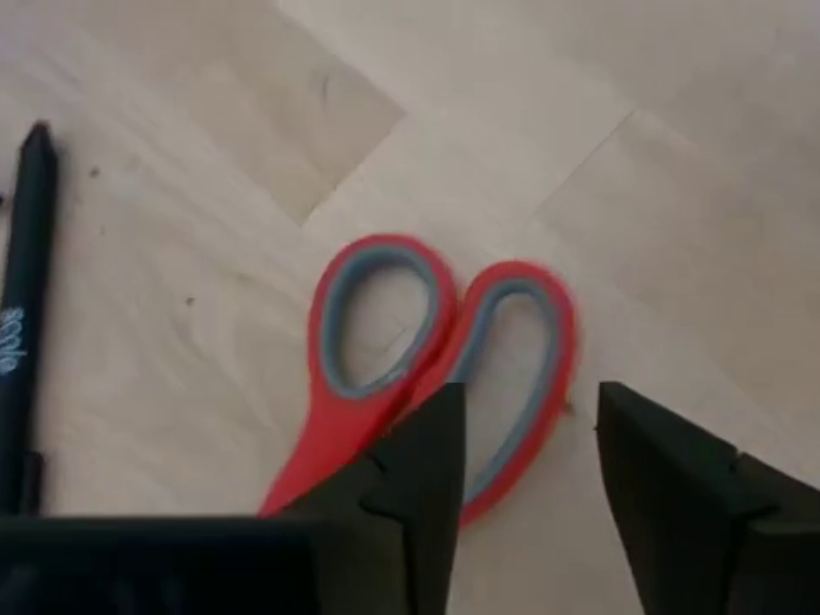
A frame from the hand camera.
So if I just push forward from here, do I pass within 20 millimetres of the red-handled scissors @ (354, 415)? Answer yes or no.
No
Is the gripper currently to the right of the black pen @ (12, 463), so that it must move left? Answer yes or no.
Yes
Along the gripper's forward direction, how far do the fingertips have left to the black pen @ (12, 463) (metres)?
0.028 metres more.
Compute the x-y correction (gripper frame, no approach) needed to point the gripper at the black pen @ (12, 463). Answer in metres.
The gripper should go 0.136 metres to the left and 0.035 metres down.
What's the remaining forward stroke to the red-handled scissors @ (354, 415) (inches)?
Estimated 1.0 inches.
